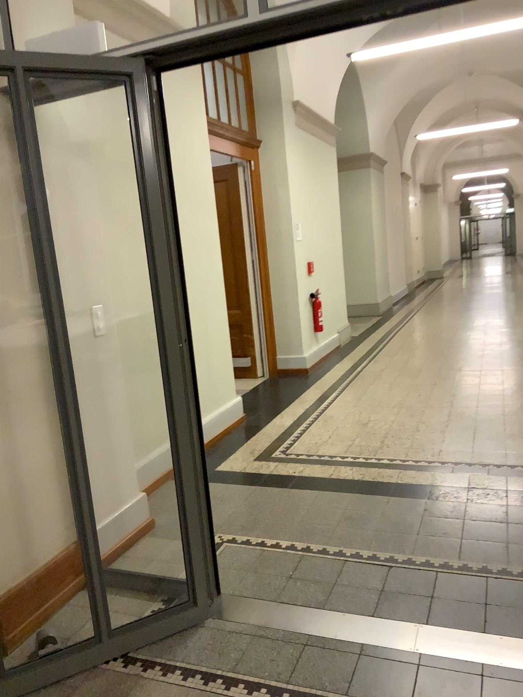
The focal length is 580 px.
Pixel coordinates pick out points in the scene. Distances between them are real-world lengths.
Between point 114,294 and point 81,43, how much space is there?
101 centimetres

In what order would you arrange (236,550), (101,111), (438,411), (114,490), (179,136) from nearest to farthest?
(101,111)
(114,490)
(236,550)
(179,136)
(438,411)

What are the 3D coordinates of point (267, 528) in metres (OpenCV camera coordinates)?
(0.03, 0.97, 3.01)

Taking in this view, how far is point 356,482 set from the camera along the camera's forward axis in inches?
137

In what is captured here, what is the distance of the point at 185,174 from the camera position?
14.0ft

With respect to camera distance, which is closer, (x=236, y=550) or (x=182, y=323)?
(x=182, y=323)

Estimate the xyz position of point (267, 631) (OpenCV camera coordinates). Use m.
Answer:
(0.02, 1.09, 2.17)

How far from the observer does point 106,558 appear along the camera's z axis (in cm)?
212

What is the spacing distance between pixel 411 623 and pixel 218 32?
2.22 meters

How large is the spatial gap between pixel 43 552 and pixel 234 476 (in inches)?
72.3

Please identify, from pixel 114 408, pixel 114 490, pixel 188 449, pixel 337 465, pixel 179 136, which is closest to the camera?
pixel 114 408

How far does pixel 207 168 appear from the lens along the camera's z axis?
453 cm

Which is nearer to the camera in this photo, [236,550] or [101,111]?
[101,111]

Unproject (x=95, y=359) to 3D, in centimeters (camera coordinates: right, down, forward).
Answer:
(-58, 7, 204)

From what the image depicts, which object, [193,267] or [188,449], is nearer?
[188,449]

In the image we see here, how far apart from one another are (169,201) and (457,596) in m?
1.88

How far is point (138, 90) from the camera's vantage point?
77.9 inches

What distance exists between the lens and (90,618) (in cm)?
215

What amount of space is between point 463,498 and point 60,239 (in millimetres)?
2424

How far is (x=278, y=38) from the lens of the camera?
1982mm

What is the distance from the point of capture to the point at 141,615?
2.39 metres

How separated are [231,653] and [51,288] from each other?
1.43 metres

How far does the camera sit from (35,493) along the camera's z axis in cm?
216
